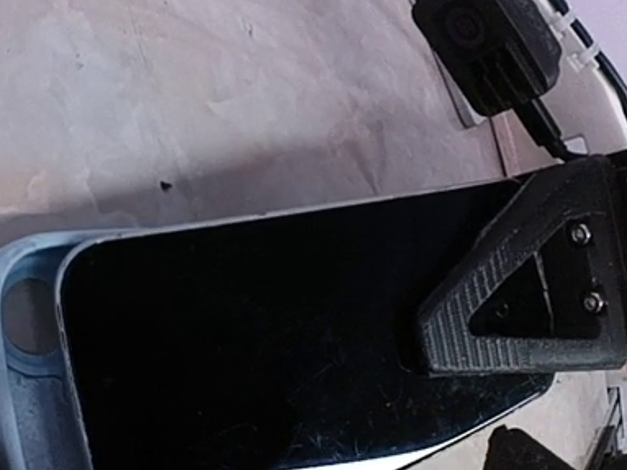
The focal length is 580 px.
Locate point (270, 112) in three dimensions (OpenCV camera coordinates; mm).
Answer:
(-14, -42, 194)

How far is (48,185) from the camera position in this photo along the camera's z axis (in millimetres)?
119

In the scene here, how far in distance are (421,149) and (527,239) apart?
0.476 ft

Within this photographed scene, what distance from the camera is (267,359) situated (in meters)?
0.12

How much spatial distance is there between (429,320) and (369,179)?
10.9cm

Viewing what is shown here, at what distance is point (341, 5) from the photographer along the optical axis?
0.26 m

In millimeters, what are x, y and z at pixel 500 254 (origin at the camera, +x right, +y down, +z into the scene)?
(50, 6, 151)

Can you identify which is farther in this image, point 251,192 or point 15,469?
point 251,192

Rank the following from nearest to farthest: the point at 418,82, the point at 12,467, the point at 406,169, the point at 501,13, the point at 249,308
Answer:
1. the point at 12,467
2. the point at 249,308
3. the point at 501,13
4. the point at 406,169
5. the point at 418,82

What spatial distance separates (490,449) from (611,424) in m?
0.59

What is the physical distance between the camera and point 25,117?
0.12 meters

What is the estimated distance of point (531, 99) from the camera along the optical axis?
0.18 metres

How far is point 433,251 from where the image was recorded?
0.495 ft

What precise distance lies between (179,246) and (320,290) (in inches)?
1.34

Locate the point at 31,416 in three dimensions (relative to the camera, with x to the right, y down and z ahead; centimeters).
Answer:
(-5.5, 3.7, 10.2)

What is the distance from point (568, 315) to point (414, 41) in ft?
0.71

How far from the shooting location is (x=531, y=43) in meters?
0.17

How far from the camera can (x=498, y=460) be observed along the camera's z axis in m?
0.10

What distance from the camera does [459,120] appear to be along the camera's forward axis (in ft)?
1.18

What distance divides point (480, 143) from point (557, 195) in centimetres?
23.4

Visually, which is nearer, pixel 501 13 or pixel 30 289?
pixel 30 289

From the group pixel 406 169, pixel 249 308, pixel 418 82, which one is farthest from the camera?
pixel 418 82

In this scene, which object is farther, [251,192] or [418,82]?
[418,82]
